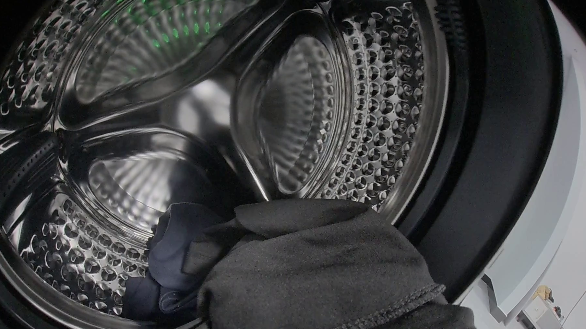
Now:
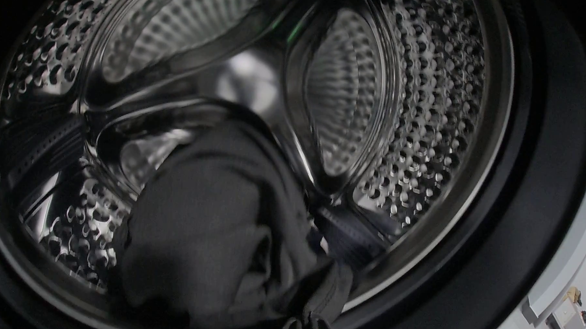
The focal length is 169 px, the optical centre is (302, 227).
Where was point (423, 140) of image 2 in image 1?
[371, 161]
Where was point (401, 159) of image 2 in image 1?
[351, 178]
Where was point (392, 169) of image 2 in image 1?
[343, 187]
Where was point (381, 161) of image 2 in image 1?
[334, 179]
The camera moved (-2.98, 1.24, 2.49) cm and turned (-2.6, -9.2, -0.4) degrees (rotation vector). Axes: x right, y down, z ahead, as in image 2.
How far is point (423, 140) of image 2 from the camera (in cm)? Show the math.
Match in image 1: (371, 161)
Lens distortion: too large to triangulate
Estimated depth: about 21.3 cm
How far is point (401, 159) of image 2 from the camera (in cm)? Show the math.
Match in image 1: (351, 178)
Lens distortion: too large to triangulate
Estimated depth: about 24.7 cm
